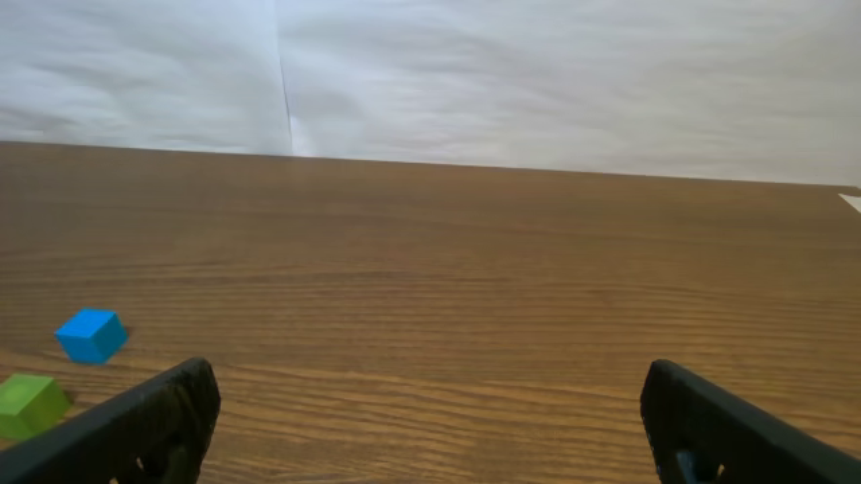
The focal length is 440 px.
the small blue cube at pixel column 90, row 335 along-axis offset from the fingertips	16.0 cm
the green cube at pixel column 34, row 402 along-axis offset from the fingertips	10.4 cm
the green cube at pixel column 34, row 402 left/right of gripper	left
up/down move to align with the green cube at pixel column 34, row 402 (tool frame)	down: 12.7 cm
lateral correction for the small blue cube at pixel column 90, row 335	left
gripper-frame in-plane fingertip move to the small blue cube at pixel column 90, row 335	left: 23.8 cm and down: 12.4 cm
